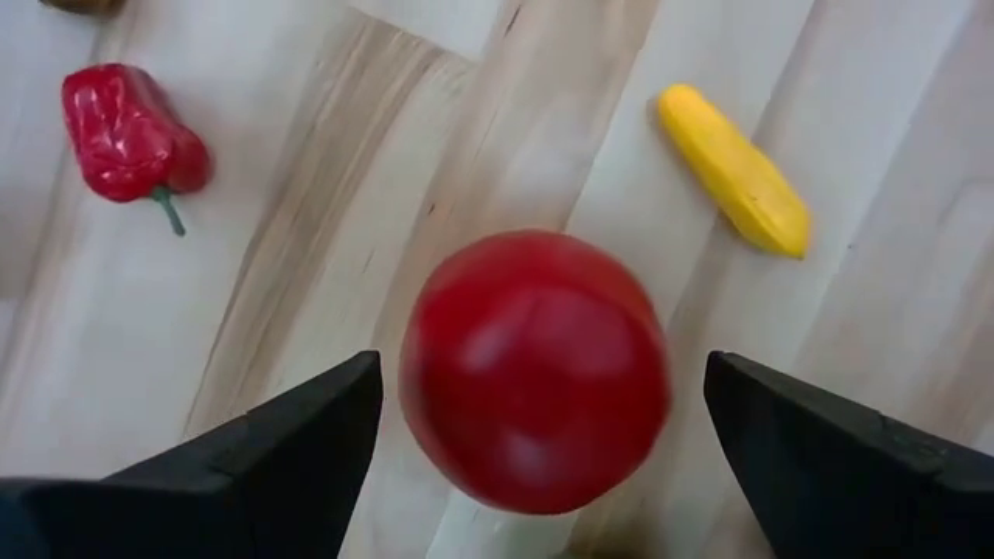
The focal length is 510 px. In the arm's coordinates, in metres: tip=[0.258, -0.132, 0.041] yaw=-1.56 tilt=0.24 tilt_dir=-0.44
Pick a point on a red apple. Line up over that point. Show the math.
Red apple: at (535, 370)
Going straight down, the gripper lands at: (548, 371)
Error right in the image ≈ -0.004 m
Error up in the image ≈ 0.001 m
Image right, in the arm's axes = (cos(yaw), sin(yaw)) = (cos(-1.56), sin(-1.56)) = (0.011, -1.000)
Image up, in the arm's axes = (-sin(yaw), cos(yaw)) = (1.000, 0.011)
Move = error right × image right + error up × image up = -0.004 × (0.011, -1.000) + 0.001 × (1.000, 0.011) = (0.001, 0.004) m
New position = tip + move = (0.258, -0.132) + (0.001, 0.004) = (0.259, -0.128) m
Length of the move = √(0.001² + 0.004²) = 0.004 m
Already lined up (within 0.02 m)? 0.004 < 0.02, so yes
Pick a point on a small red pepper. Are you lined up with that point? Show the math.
Small red pepper: at (128, 128)
Going straight down, the gripper lands at: (548, 371)
Error right in the image ≈ -0.100 m
Error up in the image ≈ 0.055 m
Image right, in the arm's axes = (cos(yaw), sin(yaw)) = (cos(-1.56), sin(-1.56)) = (0.011, -1.000)
Image up, in the arm's axes = (-sin(yaw), cos(yaw)) = (1.000, 0.011)
Move = error right × image right + error up × image up = -0.100 × (0.011, -1.000) + 0.055 × (1.000, 0.011) = (0.054, 0.101) m
New position = tip + move = (0.258, -0.132) + (0.054, 0.101) = (0.312, -0.031) m
Length of the move = √(0.054² + 0.101²) = 0.115 m
Lined up (within 0.02 m)? 0.115 ≥ 0.02, so no
